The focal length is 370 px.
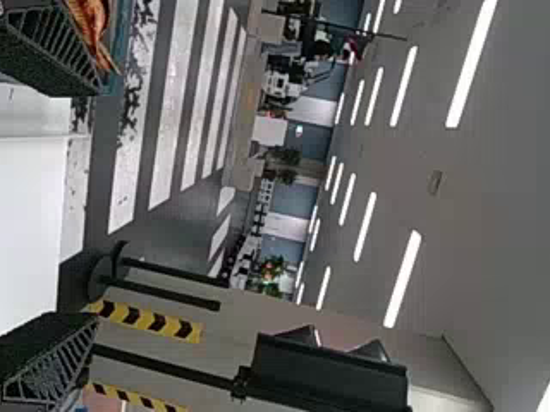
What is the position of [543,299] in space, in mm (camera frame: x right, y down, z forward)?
(1516, 532, 2250)

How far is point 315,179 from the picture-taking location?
50.000 ft

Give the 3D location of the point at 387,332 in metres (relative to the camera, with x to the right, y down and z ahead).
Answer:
(0.899, 1.022, 3.101)

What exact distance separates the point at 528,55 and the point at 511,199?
1145mm

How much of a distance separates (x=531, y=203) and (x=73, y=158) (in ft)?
9.22

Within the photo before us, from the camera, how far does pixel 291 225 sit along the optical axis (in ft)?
51.41

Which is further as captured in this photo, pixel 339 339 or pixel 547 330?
pixel 339 339

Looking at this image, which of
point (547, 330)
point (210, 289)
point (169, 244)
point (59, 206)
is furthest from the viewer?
point (169, 244)

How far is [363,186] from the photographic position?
7.64m

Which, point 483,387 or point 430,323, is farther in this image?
point 430,323

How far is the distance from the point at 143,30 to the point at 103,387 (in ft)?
8.33

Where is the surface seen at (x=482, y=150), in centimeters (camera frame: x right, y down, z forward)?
(174.7, -47.7, 332.1)

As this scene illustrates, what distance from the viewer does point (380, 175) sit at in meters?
6.52

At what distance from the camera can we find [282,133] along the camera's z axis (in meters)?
9.11

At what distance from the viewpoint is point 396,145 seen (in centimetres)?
601.1

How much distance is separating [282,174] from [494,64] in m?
11.86

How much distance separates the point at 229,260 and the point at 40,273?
951.0 cm

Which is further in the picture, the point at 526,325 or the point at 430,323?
the point at 430,323

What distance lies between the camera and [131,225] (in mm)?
2943

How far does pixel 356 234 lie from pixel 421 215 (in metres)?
2.92

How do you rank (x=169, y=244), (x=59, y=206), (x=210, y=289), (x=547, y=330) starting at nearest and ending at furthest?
(x=59, y=206) < (x=547, y=330) < (x=210, y=289) < (x=169, y=244)

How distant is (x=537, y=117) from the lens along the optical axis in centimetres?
269.0

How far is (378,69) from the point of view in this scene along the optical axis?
8561 millimetres
